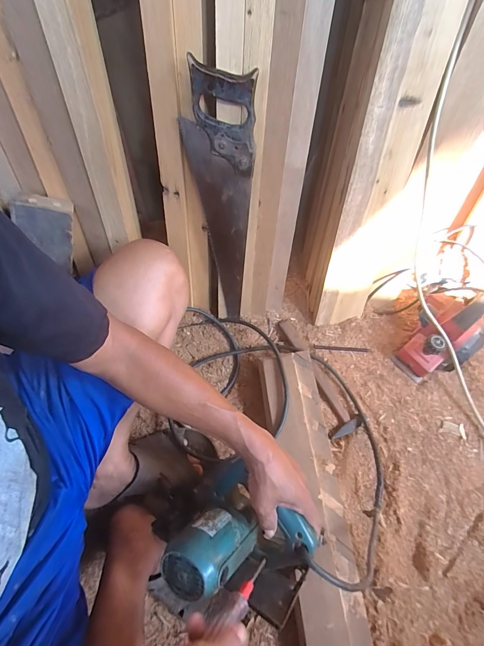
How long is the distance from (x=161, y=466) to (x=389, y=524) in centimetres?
44.0

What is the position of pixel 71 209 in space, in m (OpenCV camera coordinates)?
(-0.261, -0.173, 0.513)

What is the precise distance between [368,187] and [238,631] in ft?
2.171

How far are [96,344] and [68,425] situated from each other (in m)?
0.170

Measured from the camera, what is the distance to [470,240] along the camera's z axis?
2.906 feet

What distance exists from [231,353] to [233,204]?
0.330m

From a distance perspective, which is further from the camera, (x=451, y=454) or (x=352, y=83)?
(x=451, y=454)

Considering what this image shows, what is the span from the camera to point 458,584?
1.972ft

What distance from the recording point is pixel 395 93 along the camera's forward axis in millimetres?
518

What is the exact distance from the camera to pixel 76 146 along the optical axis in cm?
46.3

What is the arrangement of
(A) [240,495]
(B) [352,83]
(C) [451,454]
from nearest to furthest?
(A) [240,495] < (B) [352,83] < (C) [451,454]

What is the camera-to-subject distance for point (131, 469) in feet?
1.884

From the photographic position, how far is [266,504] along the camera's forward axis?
431mm

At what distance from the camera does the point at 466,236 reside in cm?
88.7

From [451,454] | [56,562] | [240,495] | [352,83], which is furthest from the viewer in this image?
[451,454]

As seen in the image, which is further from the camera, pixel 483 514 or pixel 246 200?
pixel 483 514

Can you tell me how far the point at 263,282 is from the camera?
2.374 feet

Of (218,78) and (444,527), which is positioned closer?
(218,78)

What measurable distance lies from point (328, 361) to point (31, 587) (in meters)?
0.627

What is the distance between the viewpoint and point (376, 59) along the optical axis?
0.502 m

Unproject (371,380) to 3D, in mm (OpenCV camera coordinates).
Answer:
(295, 130, 760)

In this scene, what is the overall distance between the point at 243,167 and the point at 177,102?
125 millimetres

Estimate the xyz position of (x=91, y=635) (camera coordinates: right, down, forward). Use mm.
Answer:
(-181, 377, 403)
